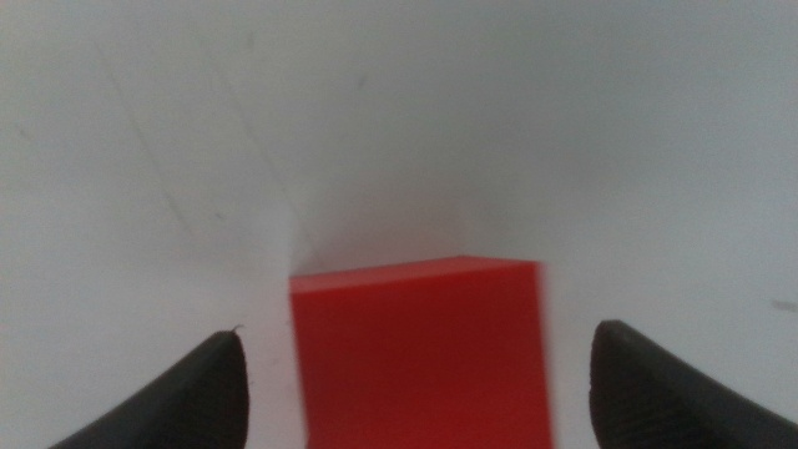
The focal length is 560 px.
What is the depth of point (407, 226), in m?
0.166
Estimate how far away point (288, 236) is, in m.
0.155
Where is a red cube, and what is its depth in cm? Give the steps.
Location: (424, 356)
Edges: (299, 367), (543, 350)
Size in pixels = sqrt((543 - 299)^2 + (367 - 350)^2) = 245 px
Real size ≈ 5.4 cm
Distance from the camera = focal length * real size / size in pixels = 560 * 5.4 / 245 = 12.3 cm
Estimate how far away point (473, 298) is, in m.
0.121
